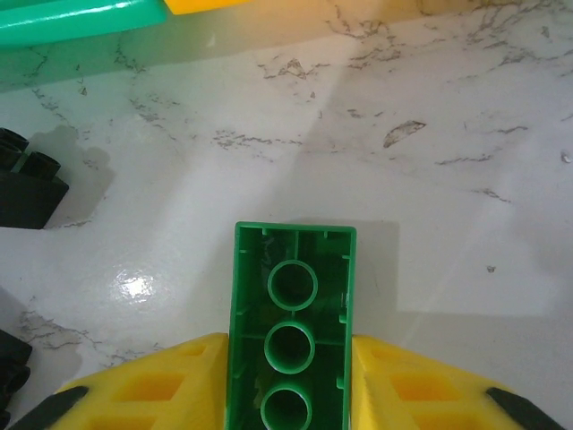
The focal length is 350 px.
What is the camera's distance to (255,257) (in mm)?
102

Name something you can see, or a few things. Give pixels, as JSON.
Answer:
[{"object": "long green lego", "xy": [293, 327]}]

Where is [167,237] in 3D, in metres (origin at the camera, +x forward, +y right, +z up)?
(0.121, -0.041, -0.007)

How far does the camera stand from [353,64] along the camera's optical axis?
118mm

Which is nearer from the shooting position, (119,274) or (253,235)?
(253,235)

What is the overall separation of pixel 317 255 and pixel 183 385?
0.051 m

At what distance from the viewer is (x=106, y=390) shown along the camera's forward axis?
63 millimetres

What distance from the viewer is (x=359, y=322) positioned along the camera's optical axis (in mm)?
110

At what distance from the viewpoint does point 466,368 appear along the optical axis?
0.344ft

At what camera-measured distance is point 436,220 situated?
0.110 meters

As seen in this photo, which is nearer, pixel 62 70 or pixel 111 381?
pixel 111 381

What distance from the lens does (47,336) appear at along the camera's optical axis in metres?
0.123

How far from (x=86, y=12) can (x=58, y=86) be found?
1.83 inches

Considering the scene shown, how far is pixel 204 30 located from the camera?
0.126m

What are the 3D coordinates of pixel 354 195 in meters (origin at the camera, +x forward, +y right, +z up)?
(0.114, 0.022, 0.007)

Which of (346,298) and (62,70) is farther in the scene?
(62,70)

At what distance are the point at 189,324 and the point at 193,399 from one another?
0.058 m

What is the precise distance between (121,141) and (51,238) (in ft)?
0.143
